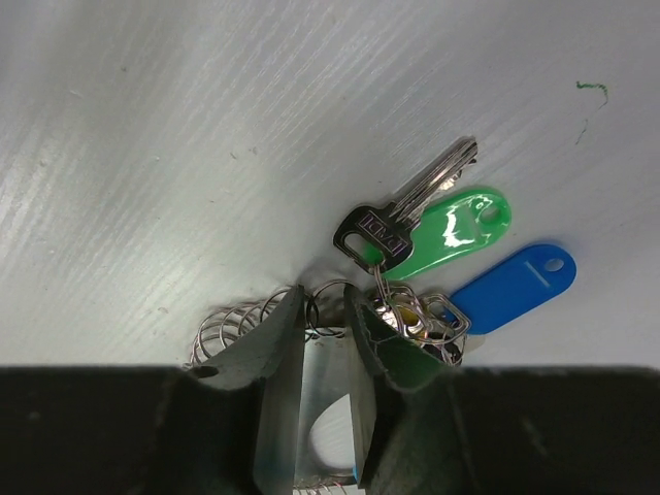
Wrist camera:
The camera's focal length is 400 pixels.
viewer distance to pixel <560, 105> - 11 centimeters.
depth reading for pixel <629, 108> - 11 centimeters.
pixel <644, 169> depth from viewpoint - 12 centimeters.
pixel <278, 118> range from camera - 11 centimeters.
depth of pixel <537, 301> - 15 centimeters.
